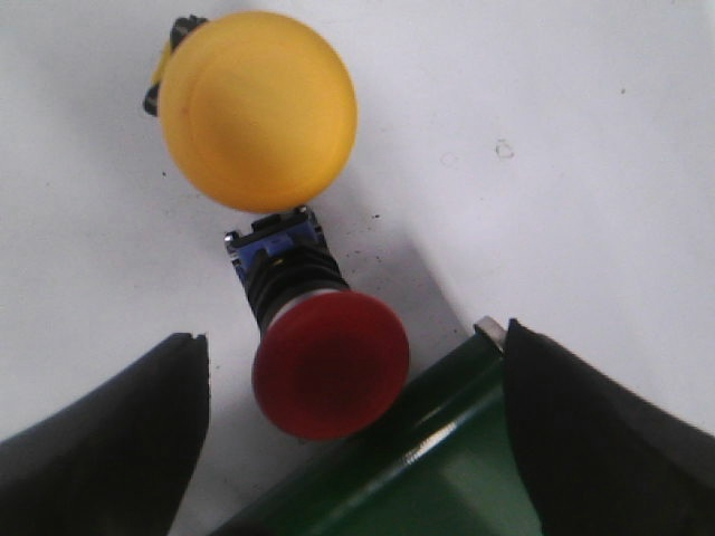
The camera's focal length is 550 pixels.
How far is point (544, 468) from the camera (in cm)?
9.8
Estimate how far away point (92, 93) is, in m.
0.162
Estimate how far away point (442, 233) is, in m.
0.214
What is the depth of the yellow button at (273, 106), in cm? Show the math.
Actual size ≈ 3.8 cm
Edges: (166, 142), (350, 81)
Size in pixels = √((350 − 166)² + (142 − 81)²) = 194 px
Depth = focal length × actual size ÷ size in pixels = 550 × 3.8 ÷ 194 = 10.8 cm
